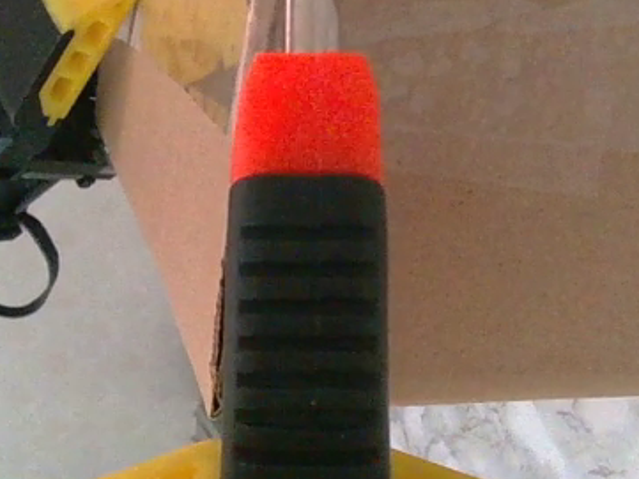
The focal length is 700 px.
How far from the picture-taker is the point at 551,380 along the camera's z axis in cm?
12.6

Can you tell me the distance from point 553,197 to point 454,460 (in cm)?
23.7

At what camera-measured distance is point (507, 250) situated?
0.119 metres

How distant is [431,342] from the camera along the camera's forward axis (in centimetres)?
11.6

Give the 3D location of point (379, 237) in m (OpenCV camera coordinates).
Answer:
(0.006, 0.000, 0.065)

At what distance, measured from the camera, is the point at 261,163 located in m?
0.065

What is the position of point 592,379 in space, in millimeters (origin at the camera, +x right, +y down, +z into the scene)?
(49, 25, 129)

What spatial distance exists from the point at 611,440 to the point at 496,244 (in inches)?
6.32

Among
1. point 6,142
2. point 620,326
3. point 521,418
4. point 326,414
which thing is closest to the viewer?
point 326,414

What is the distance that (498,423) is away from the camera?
0.302 metres

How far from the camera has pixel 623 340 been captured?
0.130 metres

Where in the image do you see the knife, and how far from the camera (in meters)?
[300, 315], 0.062 meters

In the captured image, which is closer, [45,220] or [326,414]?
[326,414]

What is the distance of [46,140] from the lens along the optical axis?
249 millimetres

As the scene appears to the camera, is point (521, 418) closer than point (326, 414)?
No

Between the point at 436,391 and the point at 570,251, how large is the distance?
3.5cm

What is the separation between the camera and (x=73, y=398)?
727 millimetres
